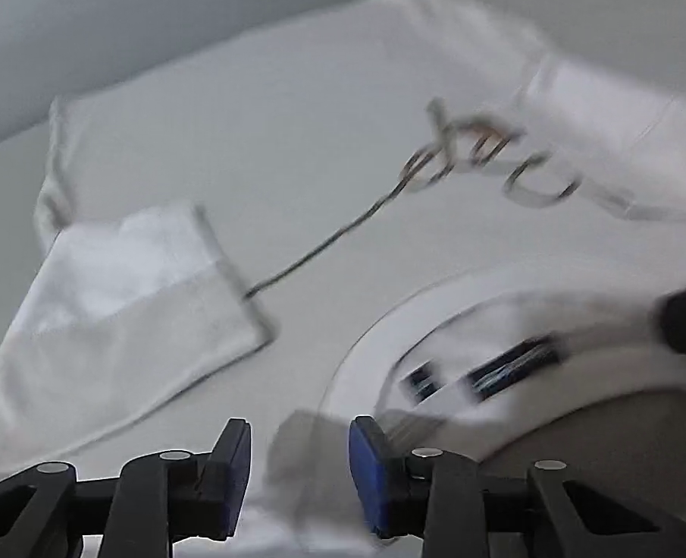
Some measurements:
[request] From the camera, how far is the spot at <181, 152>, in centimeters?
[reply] Estimated at 40.4 cm.
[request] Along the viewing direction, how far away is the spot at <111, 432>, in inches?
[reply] 7.7 in.
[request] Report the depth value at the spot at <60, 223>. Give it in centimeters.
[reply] I'd say 36.5 cm.
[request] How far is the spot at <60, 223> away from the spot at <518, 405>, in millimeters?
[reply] That's roughly 331 mm.
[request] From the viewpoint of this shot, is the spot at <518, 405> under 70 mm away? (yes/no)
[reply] No.
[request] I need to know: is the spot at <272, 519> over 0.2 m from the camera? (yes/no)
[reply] No.
